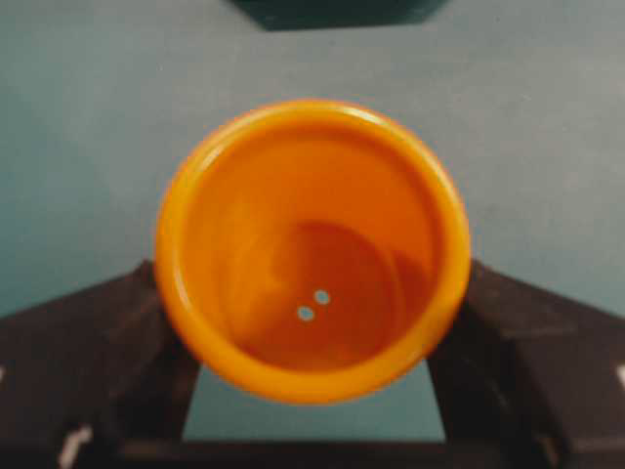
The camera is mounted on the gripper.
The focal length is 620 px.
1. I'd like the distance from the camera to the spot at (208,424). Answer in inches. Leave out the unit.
7.4
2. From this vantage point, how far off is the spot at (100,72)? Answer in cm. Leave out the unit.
23.3
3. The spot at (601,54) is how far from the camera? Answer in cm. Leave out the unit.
22.5
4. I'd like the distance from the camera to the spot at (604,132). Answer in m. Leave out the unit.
0.216
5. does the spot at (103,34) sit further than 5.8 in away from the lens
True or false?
True.
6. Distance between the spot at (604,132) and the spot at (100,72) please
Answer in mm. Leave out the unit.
184
